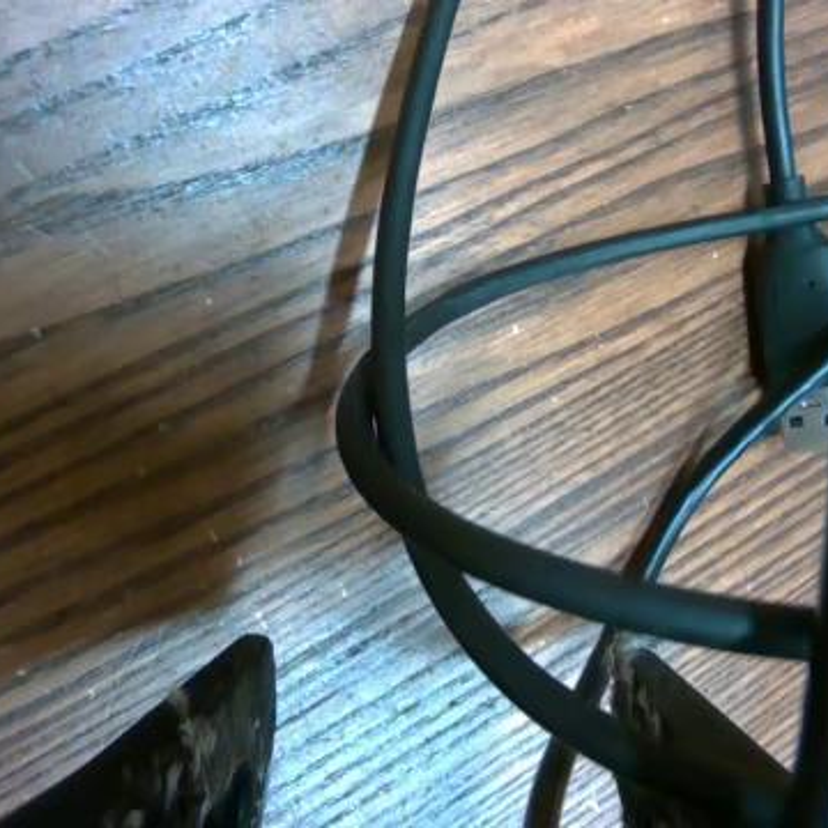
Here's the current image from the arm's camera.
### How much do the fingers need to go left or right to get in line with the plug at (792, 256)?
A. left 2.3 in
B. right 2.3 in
B

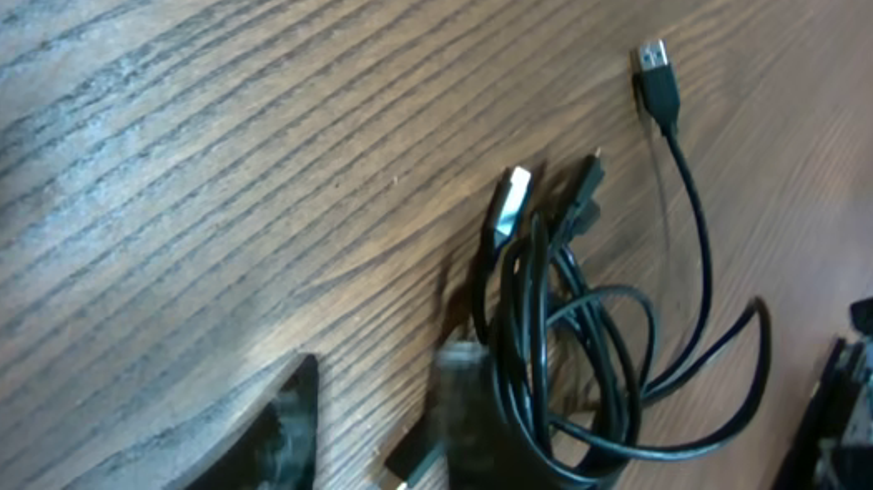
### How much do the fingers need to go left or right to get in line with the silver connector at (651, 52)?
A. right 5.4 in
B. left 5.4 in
A

